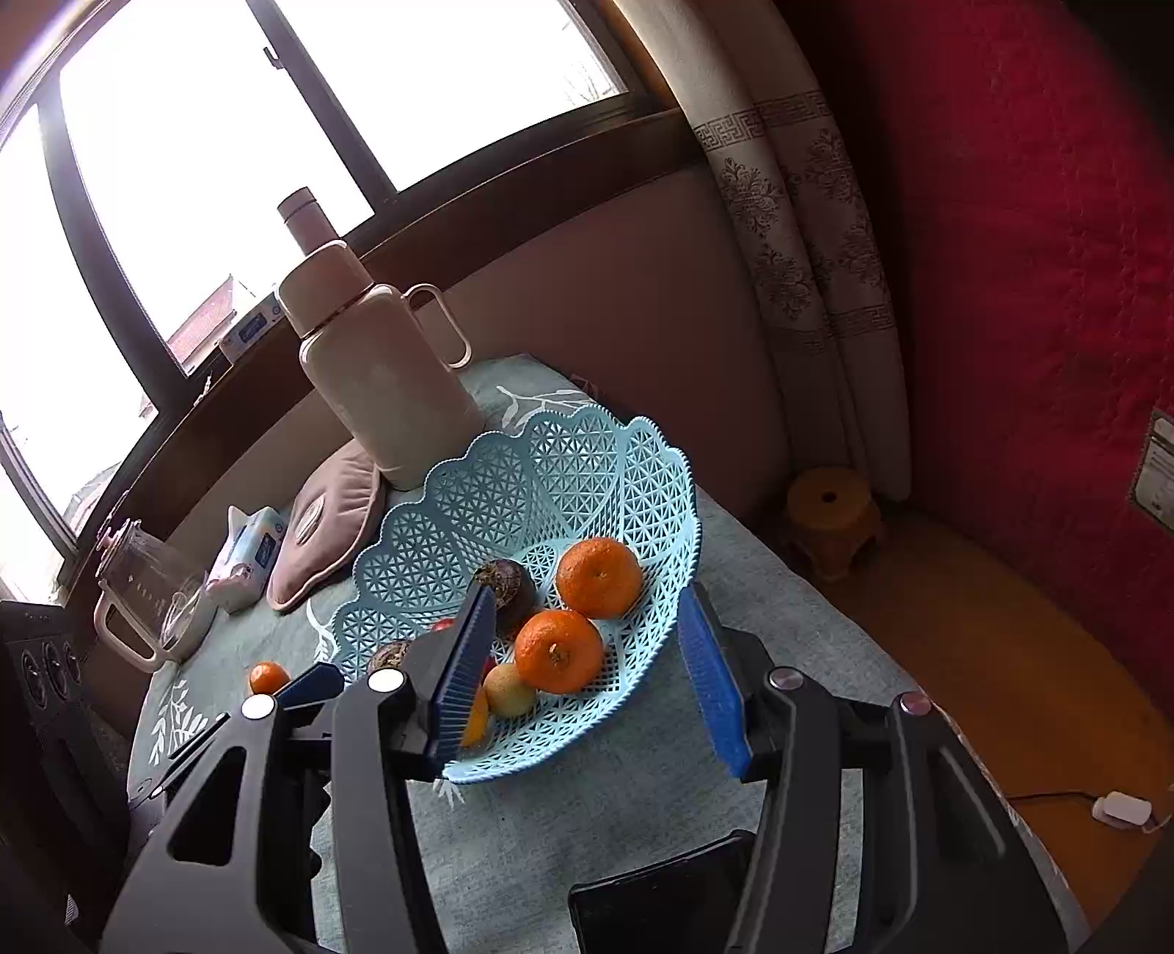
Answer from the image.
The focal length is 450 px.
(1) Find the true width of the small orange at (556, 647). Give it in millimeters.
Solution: Just about 39 millimeters.
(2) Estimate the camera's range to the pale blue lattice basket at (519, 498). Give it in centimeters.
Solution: That's 29.5 centimeters.
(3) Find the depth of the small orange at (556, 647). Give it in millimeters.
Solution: That's 181 millimeters.
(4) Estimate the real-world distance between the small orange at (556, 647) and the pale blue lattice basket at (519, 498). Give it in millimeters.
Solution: Looks like 132 millimeters.
